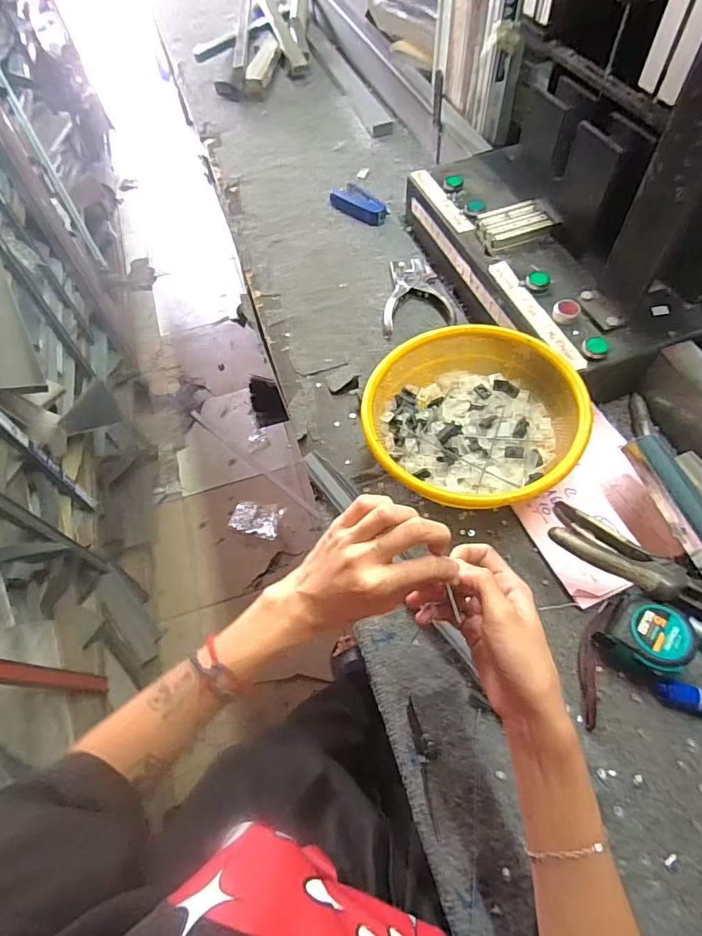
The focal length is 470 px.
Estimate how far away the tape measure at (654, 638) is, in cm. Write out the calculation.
Edge pixels: (615, 622), (695, 657)
Real span across the view: about 8.0 cm
Span in pixels = sqrt((695 - 615)^2 + (657 - 622)^2) = 87 px
Distance = focal length * real span / span in pixels = 470 * 8.0 / 87 = 43.2 cm
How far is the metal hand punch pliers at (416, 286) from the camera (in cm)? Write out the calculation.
Edge pixels: (390, 262), (390, 338)
Real span across the view: about 11.4 cm
Span in pixels = 338 - 262 = 76 px
Distance = focal length * real span / span in pixels = 470 * 11.4 / 76 = 70.5 cm
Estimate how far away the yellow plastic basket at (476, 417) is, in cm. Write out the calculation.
Edge pixels: (359, 417), (593, 417)
Real span across the view: about 26.6 cm
Span in pixels = 593 - 359 = 234 px
Distance = focal length * real span / span in pixels = 470 * 26.6 / 234 = 53.4 cm
